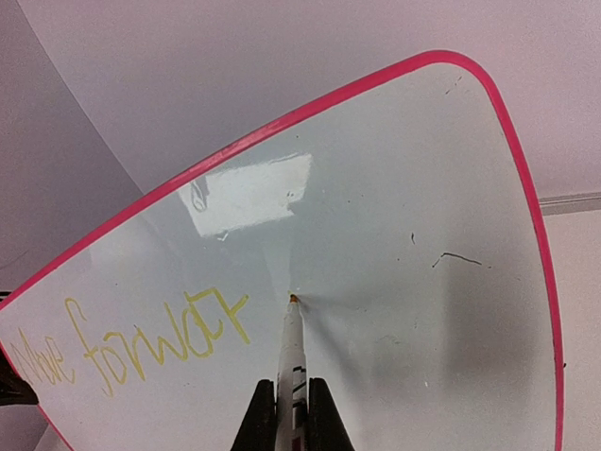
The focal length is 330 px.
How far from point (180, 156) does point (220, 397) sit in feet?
1.896

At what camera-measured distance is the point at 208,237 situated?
0.146 m

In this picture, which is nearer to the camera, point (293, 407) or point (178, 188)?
point (293, 407)

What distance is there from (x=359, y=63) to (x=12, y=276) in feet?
2.443

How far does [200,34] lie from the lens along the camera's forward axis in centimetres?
43.3

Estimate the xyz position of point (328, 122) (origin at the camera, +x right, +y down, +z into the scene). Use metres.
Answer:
(0.011, -0.042, 0.128)

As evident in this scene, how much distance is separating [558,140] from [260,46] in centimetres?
44.4

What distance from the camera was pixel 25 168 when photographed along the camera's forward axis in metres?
0.519

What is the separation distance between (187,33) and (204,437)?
1.734 feet

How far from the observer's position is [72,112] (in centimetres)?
61.8

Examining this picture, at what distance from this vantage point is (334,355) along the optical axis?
0.474 ft

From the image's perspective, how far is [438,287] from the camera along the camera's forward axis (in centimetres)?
13.3

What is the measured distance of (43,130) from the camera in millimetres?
556

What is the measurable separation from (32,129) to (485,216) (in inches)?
32.13

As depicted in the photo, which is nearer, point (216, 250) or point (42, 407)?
point (216, 250)

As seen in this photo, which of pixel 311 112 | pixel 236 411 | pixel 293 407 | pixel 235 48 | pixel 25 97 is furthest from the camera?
pixel 25 97

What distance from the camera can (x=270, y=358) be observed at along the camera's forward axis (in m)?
0.150

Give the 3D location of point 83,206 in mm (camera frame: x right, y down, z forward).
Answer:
(-502, -45, 641)

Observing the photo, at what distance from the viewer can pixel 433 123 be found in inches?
4.74

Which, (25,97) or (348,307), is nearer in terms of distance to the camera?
(348,307)

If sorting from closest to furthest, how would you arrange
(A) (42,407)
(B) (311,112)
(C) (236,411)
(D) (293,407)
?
(D) (293,407), (B) (311,112), (C) (236,411), (A) (42,407)

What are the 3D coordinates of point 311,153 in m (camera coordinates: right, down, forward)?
(0.004, -0.029, 0.131)

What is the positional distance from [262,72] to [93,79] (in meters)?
0.425
